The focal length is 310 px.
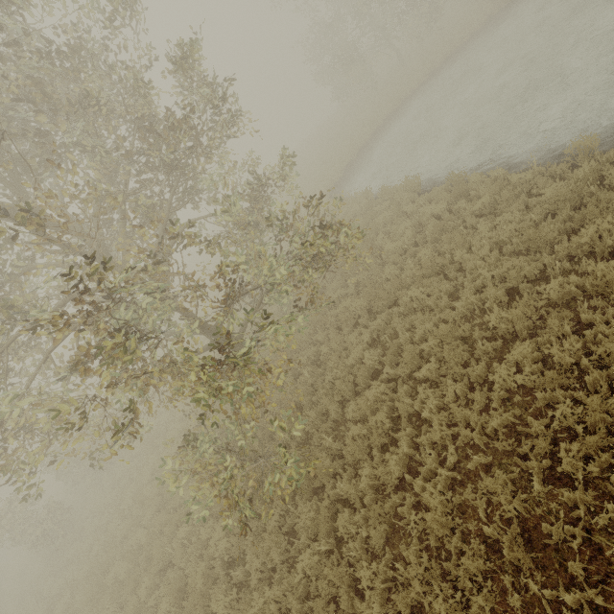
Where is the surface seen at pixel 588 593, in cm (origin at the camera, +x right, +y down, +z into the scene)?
(340, 346, 371)

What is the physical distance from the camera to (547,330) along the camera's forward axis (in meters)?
5.92

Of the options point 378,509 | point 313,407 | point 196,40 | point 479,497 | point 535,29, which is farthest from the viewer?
point 535,29

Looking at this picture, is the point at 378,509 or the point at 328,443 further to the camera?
the point at 328,443

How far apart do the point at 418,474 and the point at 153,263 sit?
22.0 feet

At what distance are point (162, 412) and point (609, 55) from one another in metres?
23.8

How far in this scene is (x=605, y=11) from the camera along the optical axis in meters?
11.9

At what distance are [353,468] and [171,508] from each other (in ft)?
26.2

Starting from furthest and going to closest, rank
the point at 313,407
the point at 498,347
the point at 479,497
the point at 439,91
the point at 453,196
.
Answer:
the point at 439,91
the point at 453,196
the point at 313,407
the point at 498,347
the point at 479,497

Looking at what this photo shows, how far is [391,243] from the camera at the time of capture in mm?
11008

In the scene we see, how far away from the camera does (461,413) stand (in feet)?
19.5

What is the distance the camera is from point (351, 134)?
24.4 m

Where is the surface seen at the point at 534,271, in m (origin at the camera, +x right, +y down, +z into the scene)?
(5.02, -0.77, 6.76)

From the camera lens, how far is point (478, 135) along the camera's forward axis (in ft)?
42.1

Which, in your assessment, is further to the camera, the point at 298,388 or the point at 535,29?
the point at 535,29

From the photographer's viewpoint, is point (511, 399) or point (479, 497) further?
point (511, 399)

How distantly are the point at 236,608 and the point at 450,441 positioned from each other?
6083 mm

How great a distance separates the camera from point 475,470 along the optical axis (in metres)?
5.14

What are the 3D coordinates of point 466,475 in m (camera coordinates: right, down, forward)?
(2.89, 3.05, 5.56)

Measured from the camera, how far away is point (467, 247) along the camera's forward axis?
862 centimetres

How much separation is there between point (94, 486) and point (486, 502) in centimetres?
1996

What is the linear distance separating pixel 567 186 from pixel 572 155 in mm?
1723

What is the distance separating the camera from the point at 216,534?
8289 millimetres
